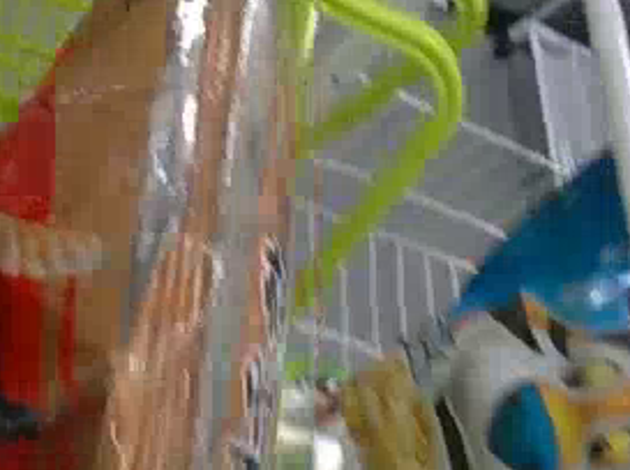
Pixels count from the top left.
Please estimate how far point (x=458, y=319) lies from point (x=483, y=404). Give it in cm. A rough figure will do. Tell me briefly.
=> Between point (x=458, y=319) and point (x=483, y=404), the distance is 6 centimeters.
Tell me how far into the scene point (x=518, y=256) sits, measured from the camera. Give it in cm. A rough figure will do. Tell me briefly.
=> From the lens, point (x=518, y=256) is about 52 centimeters away.
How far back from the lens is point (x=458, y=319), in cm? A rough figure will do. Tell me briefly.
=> Seen from the camera, point (x=458, y=319) lies at a depth of 52 centimeters.
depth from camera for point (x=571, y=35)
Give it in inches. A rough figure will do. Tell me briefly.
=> Along the camera's viewing axis, point (x=571, y=35) is 90 inches out.
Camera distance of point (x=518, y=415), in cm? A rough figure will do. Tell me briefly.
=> Point (x=518, y=415) sits 46 centimeters from the camera.
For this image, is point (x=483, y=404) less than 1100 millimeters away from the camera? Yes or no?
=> Yes
